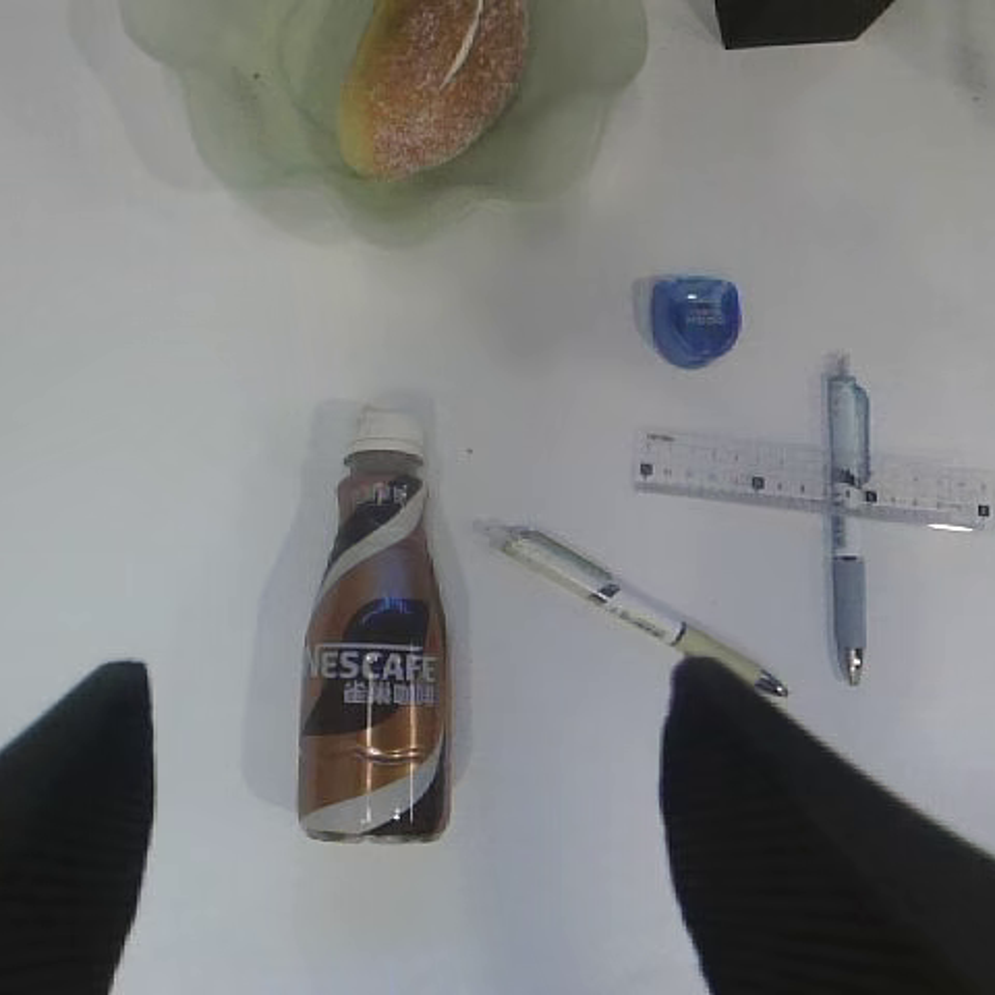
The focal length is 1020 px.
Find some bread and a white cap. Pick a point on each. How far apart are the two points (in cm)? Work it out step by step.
Bread: pixel (438, 67), depth ≈ 41.2 cm
White cap: pixel (382, 430), depth ≈ 41.0 cm
Difference in the image plane ≈ 14.8 cm
Depth difference = 41.2 - 41.0 = 0.2 cm
Total distance = √(difference in the image plane² + depth difference²) = √(14.8² + 0.2²) = 14.8 cm
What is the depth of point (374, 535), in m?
0.396
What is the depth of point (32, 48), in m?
0.458
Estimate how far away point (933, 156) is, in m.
0.504
